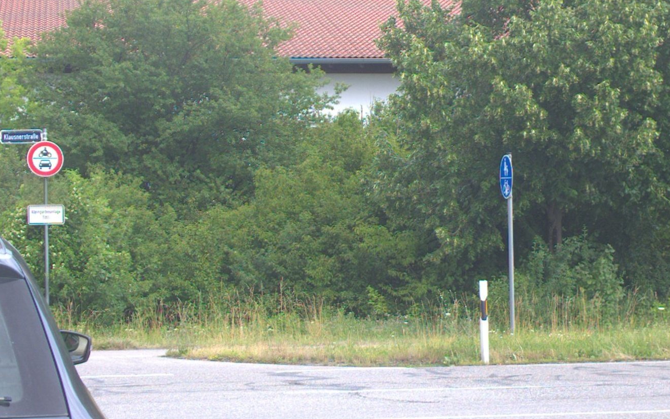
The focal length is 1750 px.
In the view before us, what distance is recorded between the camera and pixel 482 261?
3236cm

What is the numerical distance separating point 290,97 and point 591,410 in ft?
72.4

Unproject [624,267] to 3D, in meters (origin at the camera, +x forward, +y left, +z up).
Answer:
(29.88, -4.98, -0.99)

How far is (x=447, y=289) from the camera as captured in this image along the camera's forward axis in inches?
1210

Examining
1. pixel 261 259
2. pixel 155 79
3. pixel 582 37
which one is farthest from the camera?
pixel 155 79

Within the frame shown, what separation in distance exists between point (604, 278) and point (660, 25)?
173 inches

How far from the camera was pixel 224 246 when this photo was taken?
108ft

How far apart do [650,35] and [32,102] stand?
16.3 m

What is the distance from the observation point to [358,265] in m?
32.2

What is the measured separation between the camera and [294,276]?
109 ft

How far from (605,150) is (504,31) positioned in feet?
9.73

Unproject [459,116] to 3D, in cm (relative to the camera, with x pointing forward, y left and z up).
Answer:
(2914, -208, 154)

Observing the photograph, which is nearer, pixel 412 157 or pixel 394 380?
pixel 394 380

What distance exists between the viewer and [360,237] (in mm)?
31905

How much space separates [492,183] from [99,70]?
1128 cm

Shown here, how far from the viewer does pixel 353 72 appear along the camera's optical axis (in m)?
46.6

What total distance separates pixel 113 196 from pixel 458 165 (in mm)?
6714

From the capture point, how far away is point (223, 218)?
34083 millimetres

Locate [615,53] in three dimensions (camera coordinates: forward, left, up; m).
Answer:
(28.31, -4.56, 2.53)

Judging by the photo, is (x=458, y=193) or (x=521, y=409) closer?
(x=521, y=409)

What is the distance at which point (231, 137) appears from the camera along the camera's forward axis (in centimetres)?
3693

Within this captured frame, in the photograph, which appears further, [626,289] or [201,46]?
[201,46]

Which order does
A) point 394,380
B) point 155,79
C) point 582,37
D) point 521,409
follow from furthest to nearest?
point 155,79 → point 582,37 → point 394,380 → point 521,409
